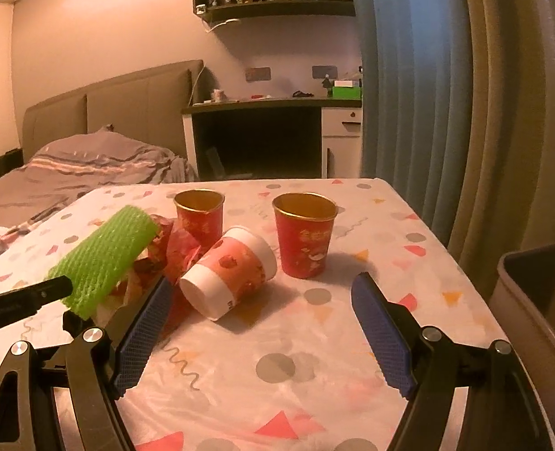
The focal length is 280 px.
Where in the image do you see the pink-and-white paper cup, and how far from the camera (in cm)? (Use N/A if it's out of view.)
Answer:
(231, 279), 25 cm
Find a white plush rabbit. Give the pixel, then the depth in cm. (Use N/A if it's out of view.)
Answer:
N/A
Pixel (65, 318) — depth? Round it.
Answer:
21 cm.
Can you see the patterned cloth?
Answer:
Yes.
